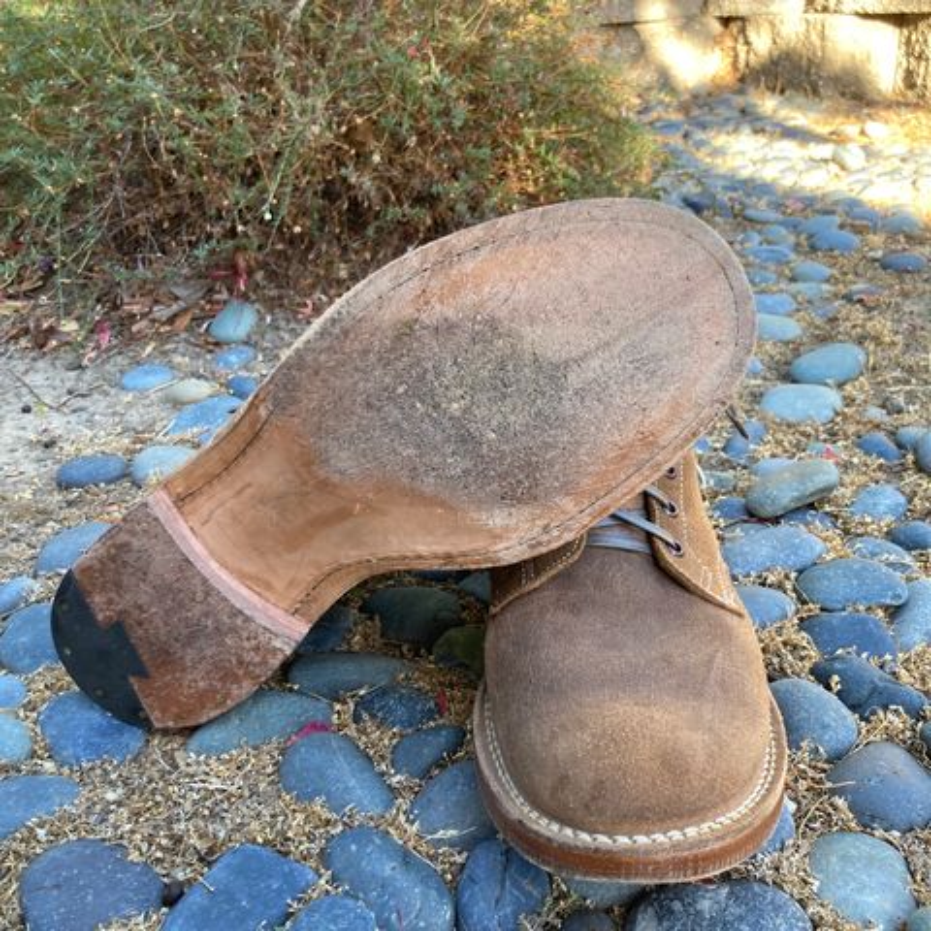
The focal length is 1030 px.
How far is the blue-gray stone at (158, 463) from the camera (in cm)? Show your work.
Opposite edges: (132, 481), (194, 450)
Actual span ≈ 4.1 cm
Span in the image = √((194 − 132)² + (481 − 450)²) = 69 px
Depth = focal length × actual span ÷ span in the image = 1030 × 4.1 ÷ 69 = 61.2 cm
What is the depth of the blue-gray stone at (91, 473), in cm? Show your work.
Opposite edges: (56, 476), (128, 464)
Actual span ≈ 4.2 cm
Span in the image = √((128 − 56)² + (476 − 464)²) = 73 px
Depth = focal length × actual span ÷ span in the image = 1030 × 4.2 ÷ 73 = 59.3 cm
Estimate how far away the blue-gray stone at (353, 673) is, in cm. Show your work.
Opposite edges: (288, 671), (405, 671)
Actual span ≈ 4.9 cm
Span in the image = 405 − 288 = 117 px
Depth = focal length × actual span ÷ span in the image = 1030 × 4.9 ÷ 117 = 43.1 cm
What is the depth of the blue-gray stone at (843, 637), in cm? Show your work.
Opposite edges: (803, 631), (891, 635)
Actual span ≈ 3.8 cm
Span in the image = √((891 − 803)² + (635 − 631)²) = 88 px
Depth = focal length × actual span ÷ span in the image = 1030 × 3.8 ÷ 88 = 44.5 cm
